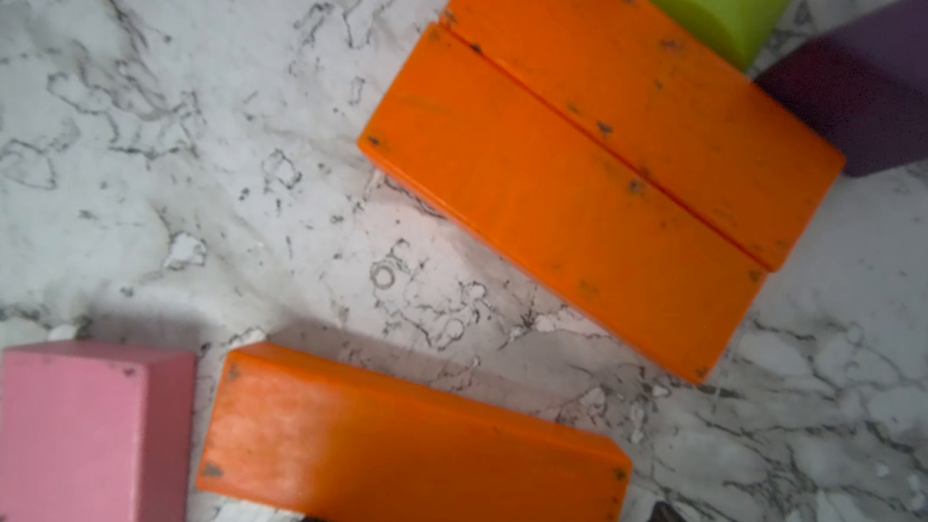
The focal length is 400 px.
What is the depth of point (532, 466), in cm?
8.4
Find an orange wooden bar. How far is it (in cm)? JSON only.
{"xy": [467, 141], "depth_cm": 8.2}
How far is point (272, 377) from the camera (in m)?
0.080
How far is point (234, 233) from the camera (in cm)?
9.4
